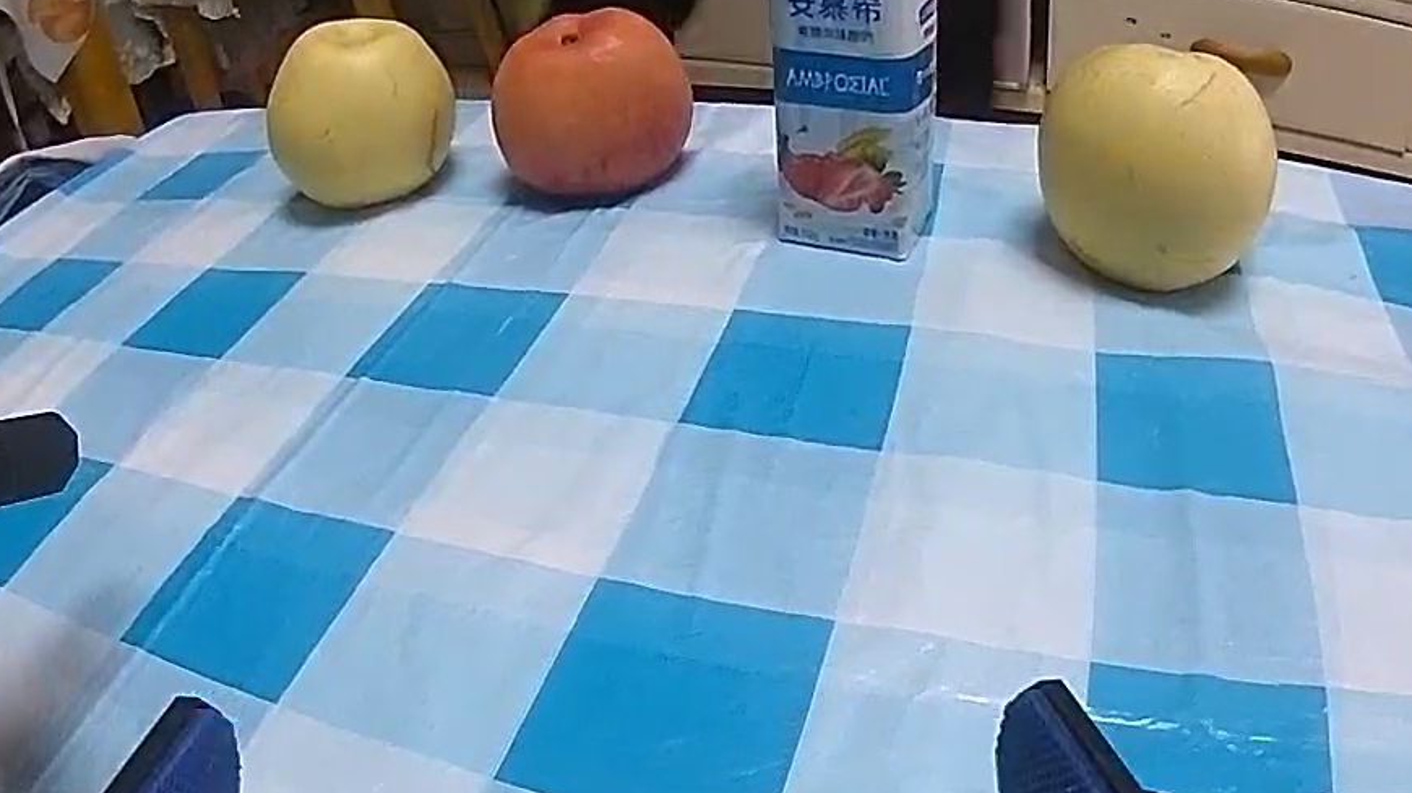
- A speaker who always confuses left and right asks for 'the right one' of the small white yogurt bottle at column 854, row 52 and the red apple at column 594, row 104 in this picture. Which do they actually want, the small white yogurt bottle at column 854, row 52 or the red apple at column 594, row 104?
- the red apple
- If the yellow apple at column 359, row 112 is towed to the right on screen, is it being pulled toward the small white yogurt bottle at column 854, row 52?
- yes
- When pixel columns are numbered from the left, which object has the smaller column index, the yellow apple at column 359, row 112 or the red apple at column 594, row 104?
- the yellow apple
